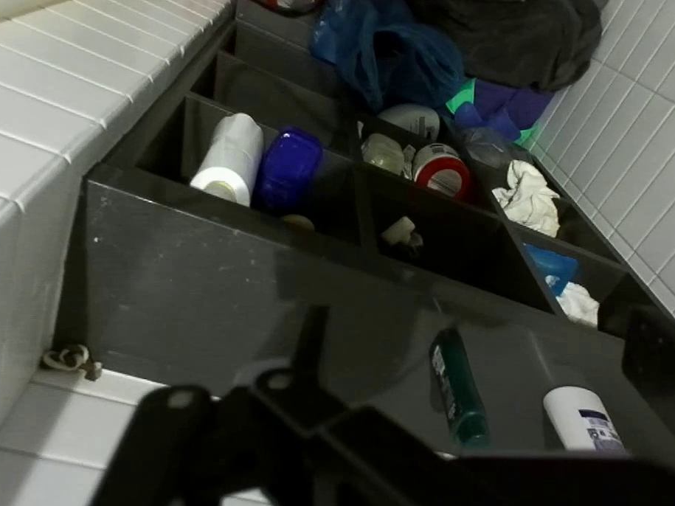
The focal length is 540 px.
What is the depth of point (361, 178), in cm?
72.5
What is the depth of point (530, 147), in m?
1.41
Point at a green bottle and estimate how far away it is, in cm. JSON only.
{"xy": [452, 371], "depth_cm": 52.1}
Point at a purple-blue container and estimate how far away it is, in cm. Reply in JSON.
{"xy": [294, 153], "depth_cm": 73.1}
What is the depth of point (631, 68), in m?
1.12
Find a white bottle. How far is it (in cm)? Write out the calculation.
Pixel: (226, 178)
Edges: (210, 147), (258, 165)
Size in the image = √((258 − 210)² + (165 − 147)²) = 51 px
Real size ≈ 5.6 cm
Depth = focal length × real size ÷ size in the image = 540 × 5.6 ÷ 51 = 59.3 cm
